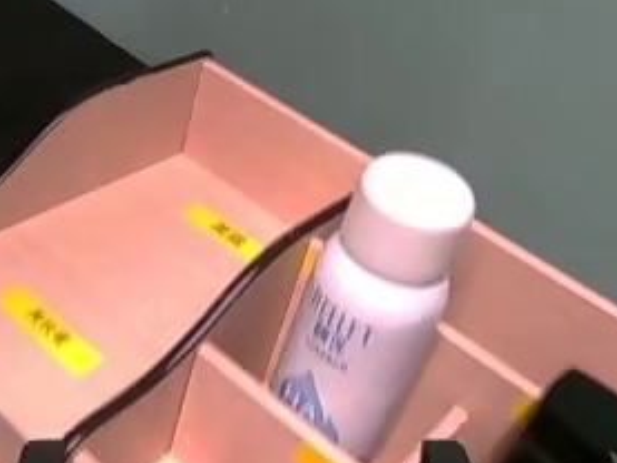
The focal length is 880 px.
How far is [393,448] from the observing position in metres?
0.350

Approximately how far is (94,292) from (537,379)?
0.593 ft

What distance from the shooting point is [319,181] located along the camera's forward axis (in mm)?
395

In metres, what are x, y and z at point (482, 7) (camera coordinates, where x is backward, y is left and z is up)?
(-0.499, -0.096, 0.125)

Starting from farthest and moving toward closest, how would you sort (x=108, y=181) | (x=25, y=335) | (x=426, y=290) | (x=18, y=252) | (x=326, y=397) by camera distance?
(x=108, y=181) → (x=18, y=252) → (x=25, y=335) → (x=326, y=397) → (x=426, y=290)

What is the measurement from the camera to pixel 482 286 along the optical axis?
1.202 feet

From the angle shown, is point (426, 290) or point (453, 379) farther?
point (453, 379)

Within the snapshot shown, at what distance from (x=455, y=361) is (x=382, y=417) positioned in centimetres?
3.7

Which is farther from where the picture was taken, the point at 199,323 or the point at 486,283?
the point at 486,283

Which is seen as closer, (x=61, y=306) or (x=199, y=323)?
(x=199, y=323)

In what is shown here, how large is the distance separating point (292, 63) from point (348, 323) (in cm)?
35.1

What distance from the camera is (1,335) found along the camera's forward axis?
315mm

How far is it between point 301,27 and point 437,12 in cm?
10.2

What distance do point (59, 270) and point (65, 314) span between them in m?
0.025

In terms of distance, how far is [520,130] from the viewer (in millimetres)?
510

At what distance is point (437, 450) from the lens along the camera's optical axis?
0.164m

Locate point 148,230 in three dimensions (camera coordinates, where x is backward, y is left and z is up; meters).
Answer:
(-0.387, 0.072, 0.001)

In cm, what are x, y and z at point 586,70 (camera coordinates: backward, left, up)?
(-47.5, -14.4, 8.5)

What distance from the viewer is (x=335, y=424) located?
300 mm

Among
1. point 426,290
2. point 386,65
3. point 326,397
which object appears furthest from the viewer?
point 386,65

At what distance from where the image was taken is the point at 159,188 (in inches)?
16.24

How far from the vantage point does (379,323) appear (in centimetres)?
27.1

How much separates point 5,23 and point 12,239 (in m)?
0.379
